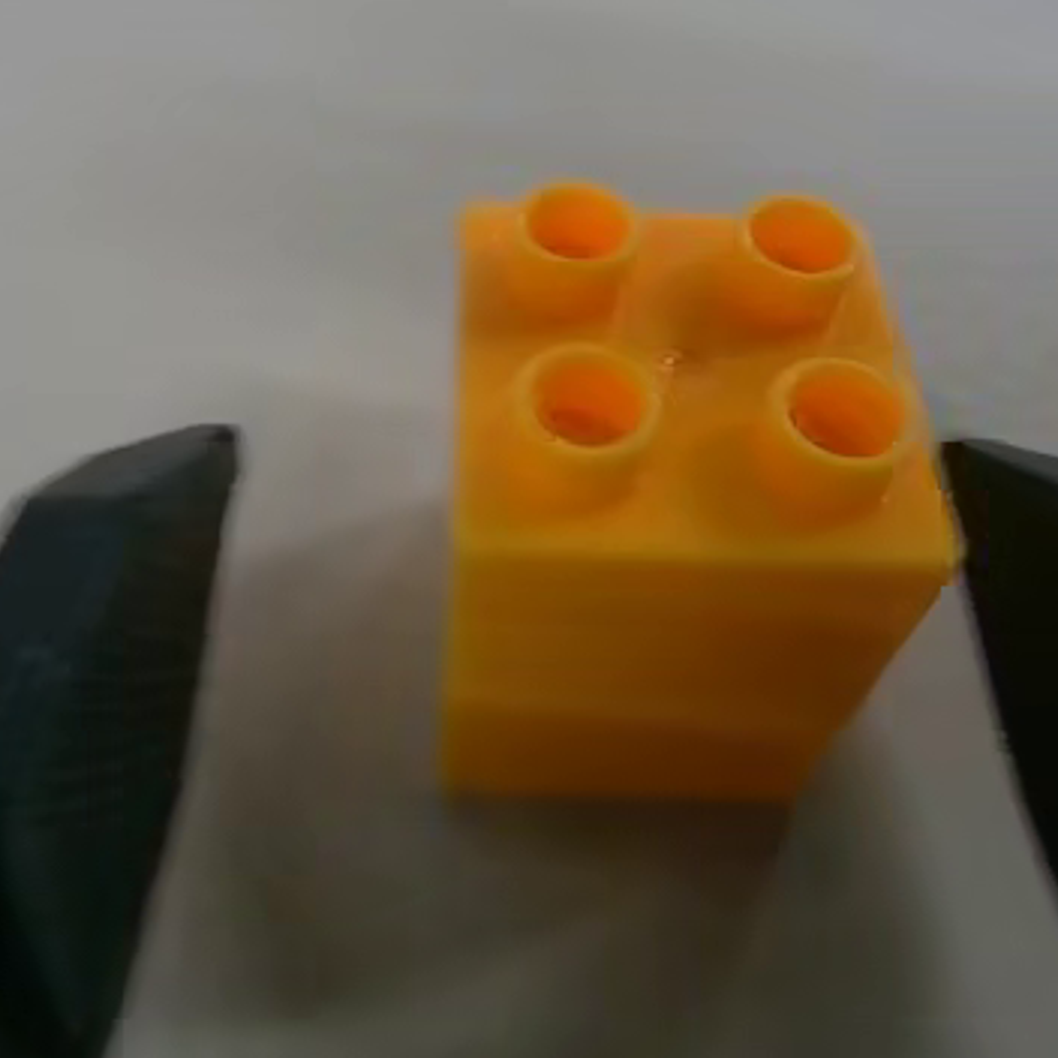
[request] For my lab report, what is the width of the yellow-orange cube near (689, 503)?
1. 0.032 metres
2. 0.283 metres
3. 0.067 metres
4. 0.138 metres
[reply] 1
[request] Compute the real length of the yellow-orange cube near (689, 503).
1. 0.029 metres
2. 0.048 metres
[reply] 2
[request] Give me the range from the camera to the yellow-orange cube near (689, 503).
1. 0.163 metres
2. 0.079 metres
3. 0.038 metres
4. 0.338 metres
[reply] 2
